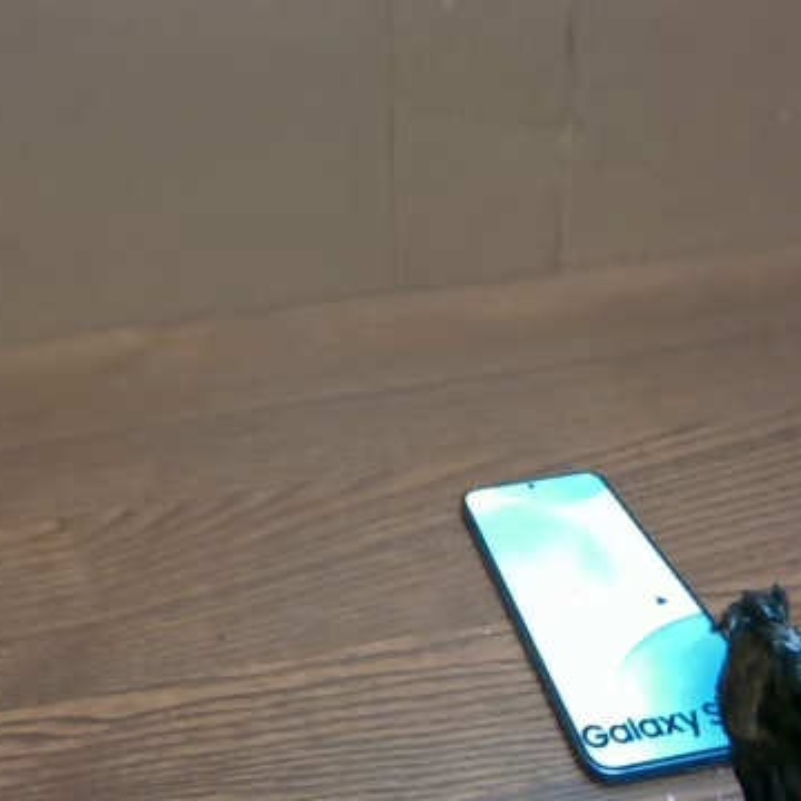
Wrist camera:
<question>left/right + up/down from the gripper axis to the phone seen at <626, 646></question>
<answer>right 11.8 centimeters / down 13.5 centimeters</answer>
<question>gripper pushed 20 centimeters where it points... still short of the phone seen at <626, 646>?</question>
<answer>no</answer>
